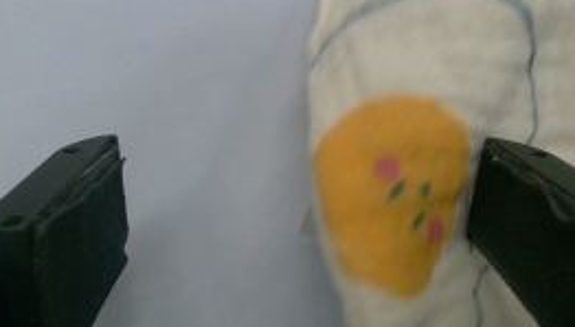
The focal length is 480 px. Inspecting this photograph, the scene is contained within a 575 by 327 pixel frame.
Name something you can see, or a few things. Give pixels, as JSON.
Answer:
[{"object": "cloth", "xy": [508, 47]}]

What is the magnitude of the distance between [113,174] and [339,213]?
0.04 meters

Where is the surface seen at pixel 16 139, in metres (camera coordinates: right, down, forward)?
(-0.074, -0.007, 0.126)

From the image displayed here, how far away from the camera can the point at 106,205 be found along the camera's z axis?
3.46 inches

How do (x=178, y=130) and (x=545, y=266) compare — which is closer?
(x=545, y=266)

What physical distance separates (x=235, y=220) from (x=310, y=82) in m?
0.04

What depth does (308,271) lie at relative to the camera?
0.11m

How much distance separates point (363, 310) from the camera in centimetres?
9.4

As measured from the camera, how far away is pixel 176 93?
136 millimetres

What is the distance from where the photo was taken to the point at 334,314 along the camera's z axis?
3.78 inches

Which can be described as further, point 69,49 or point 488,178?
point 69,49

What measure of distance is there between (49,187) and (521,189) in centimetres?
8.5

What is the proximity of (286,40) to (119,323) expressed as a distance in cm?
9.3

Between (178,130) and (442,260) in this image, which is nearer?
(442,260)

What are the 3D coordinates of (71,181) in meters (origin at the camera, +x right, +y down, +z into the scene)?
(-0.037, 0.003, 0.079)

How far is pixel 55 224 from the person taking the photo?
0.07m

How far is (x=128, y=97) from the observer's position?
0.13 m

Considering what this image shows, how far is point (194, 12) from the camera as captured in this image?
0.15 m
